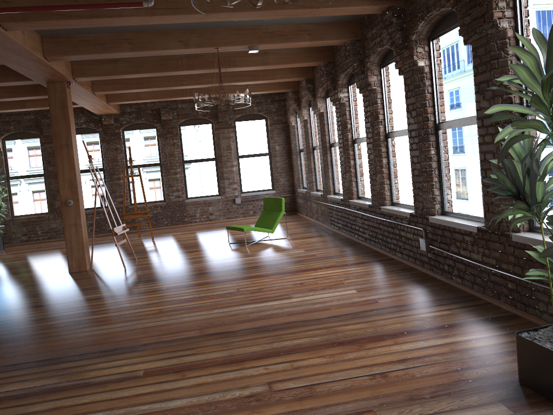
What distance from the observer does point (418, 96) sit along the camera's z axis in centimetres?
550

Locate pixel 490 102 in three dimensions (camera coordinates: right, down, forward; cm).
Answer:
(186, -72, 416)

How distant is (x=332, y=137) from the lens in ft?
31.8

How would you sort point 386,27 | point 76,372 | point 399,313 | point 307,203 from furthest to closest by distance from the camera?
1. point 307,203
2. point 386,27
3. point 399,313
4. point 76,372

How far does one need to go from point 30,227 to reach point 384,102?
9738 millimetres

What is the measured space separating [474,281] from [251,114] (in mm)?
9322

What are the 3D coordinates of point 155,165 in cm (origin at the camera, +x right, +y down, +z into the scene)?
(-324, -53, 1278)

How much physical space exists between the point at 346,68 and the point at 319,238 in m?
3.09

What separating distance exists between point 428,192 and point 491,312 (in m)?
1.72

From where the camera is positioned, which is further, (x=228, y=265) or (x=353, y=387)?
(x=228, y=265)

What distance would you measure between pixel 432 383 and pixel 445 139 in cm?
301

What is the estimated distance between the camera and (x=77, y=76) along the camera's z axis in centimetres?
769

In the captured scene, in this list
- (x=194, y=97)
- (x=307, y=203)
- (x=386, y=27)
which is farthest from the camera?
(x=307, y=203)

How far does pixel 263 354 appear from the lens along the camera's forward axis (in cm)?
372

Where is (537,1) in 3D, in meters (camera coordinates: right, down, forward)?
(2.04, -1.44, 3.75)

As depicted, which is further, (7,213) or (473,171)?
(7,213)

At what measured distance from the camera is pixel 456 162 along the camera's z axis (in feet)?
16.8

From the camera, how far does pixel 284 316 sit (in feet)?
15.0

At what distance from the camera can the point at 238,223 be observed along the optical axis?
40.1 feet

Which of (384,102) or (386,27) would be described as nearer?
(386,27)

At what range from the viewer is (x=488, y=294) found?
4472 mm

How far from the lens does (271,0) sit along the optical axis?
9.24 feet

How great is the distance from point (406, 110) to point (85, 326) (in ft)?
14.2
